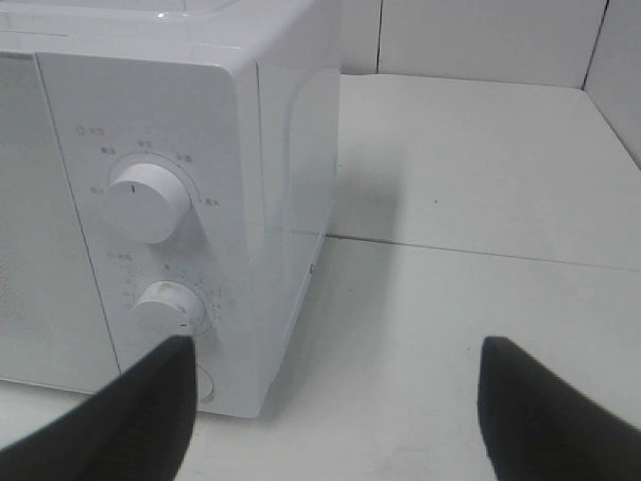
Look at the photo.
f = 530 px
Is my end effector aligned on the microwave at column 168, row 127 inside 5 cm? No.
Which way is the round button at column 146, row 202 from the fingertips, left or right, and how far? 9.0 cm to the left.
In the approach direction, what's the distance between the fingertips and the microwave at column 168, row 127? 15.1 cm.
